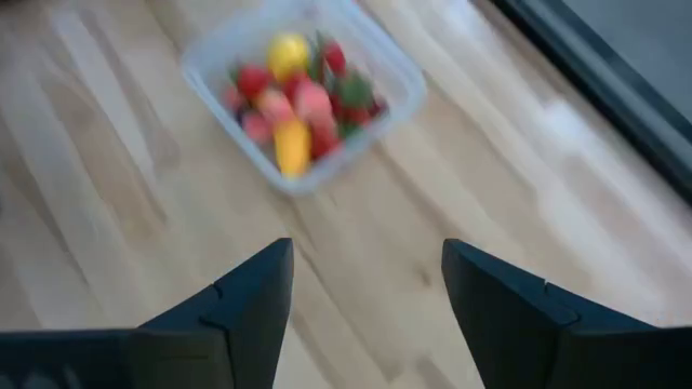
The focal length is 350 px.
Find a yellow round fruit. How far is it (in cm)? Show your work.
Pixel: (289, 48)
Endpoints: (267, 65), (307, 43)
Span in pixels = √((307 − 267)² + (65 − 43)²) = 46 px
Physical span ≈ 4.9 cm
Distance from the camera = focal length × physical span / span in pixels = 350 × 4.9 / 46 = 37.3 cm
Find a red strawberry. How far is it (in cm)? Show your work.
Pixel: (253, 81)
Endpoints: (242, 66), (262, 91)
Span in pixels = √((262 − 242)² + (91 − 66)²) = 32 px
Physical span ≈ 3.3 cm
Distance from the camera = focal length × physical span / span in pixels = 350 × 3.3 / 32 = 36.1 cm
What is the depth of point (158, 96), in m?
0.38
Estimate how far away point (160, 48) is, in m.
0.40
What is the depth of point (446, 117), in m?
0.39
